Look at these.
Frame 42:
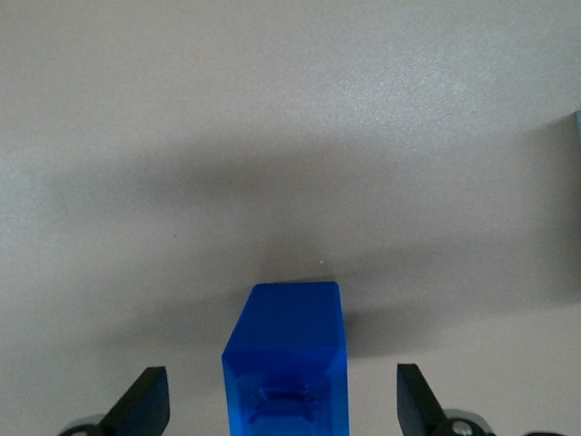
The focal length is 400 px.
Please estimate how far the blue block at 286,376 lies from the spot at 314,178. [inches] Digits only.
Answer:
3.8
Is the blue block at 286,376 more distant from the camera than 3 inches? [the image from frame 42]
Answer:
Yep.
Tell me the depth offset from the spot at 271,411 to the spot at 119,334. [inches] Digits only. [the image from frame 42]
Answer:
3.6
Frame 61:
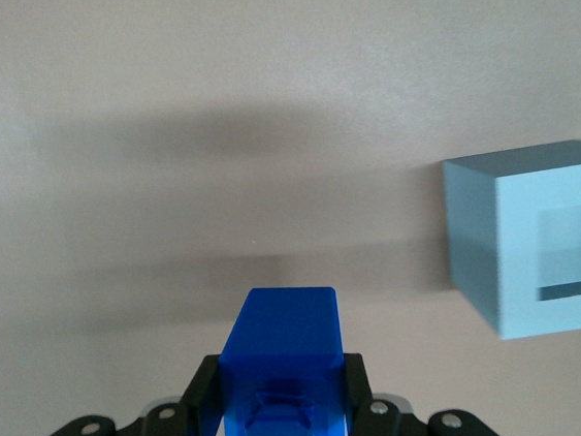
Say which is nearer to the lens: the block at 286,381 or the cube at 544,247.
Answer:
block
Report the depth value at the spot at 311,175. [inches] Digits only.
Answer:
10.6
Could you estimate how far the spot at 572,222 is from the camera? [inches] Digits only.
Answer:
7.8
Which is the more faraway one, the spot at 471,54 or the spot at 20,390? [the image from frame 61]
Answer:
spot at 20,390
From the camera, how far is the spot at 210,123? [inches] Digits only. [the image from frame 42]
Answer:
7.8
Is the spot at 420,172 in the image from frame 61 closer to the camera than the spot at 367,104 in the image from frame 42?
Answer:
Nope.
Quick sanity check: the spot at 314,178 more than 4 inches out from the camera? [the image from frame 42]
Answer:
Yep.
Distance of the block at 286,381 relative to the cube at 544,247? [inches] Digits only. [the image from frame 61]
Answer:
6.1
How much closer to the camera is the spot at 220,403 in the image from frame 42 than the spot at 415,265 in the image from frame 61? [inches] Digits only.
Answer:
2.2
